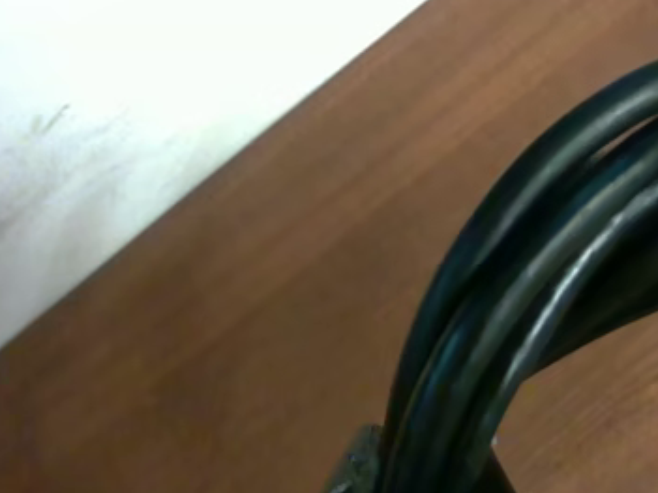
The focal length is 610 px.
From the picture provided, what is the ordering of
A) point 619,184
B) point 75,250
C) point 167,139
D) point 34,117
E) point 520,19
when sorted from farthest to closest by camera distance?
point 75,250 → point 167,139 → point 520,19 → point 34,117 → point 619,184

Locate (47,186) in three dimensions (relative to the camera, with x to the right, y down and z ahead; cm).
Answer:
(-24.2, -5.3, 57.9)

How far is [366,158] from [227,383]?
0.250 meters

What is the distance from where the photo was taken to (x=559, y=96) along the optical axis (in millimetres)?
518

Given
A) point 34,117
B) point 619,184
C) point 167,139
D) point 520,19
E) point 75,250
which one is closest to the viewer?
point 619,184

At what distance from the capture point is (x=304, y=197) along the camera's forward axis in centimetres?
60.8

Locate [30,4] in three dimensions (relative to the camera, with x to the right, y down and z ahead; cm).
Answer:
(-19.7, -16.3, 44.4)

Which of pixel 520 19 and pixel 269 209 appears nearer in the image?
pixel 520 19

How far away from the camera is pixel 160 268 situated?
664mm

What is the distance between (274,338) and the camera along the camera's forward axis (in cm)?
58.6

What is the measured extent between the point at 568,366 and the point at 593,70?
0.857ft

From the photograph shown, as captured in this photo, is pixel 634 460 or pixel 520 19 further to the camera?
pixel 520 19

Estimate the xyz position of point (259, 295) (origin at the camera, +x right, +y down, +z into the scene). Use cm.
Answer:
(-6.4, 4.7, 60.4)

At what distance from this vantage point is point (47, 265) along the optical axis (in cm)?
66.3

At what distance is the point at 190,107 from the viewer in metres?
0.580

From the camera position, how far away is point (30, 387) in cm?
70.0

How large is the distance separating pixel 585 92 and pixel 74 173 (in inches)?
18.06

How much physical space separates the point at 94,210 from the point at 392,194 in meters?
0.290

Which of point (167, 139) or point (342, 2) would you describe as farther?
point (167, 139)

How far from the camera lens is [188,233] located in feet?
2.164

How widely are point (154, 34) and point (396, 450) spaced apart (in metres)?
0.488

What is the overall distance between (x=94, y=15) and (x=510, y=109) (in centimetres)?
34.1

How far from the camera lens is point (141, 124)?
1.873 feet
